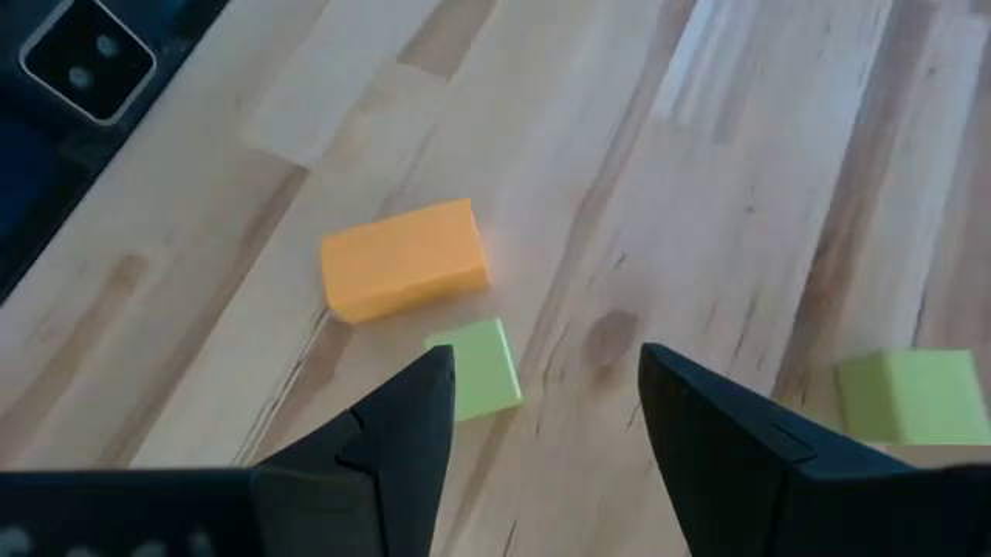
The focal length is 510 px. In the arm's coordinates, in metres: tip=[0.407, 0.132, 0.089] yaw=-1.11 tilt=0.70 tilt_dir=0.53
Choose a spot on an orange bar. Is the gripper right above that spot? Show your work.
Orange bar: pixel (406, 259)
Spot straight below the gripper: (545, 408)
Error right in the picture ≈ -0.051 m
Error up in the picture ≈ 0.052 m
Picture right, in the arm's axes = (cos(yaw), sin(yaw)) = (cos(-1.11), sin(-1.11)) = (0.445, -0.896)
Picture up, in the arm's axes = (-sin(yaw), cos(yaw)) = (0.896, 0.445)
Move = error right * picture right + error up * picture up = -0.051 * (0.445, -0.896) + 0.052 * (0.896, 0.445) = (0.024, 0.069) m
Target = tip + move = (0.407, 0.132) + (0.024, 0.069) = (0.431, 0.201) m
Length of the move = sqrt(0.024^2 + 0.069^2) = 0.073 m
Lined up (within 0.02 m)? 0.073 >= 0.02, so no
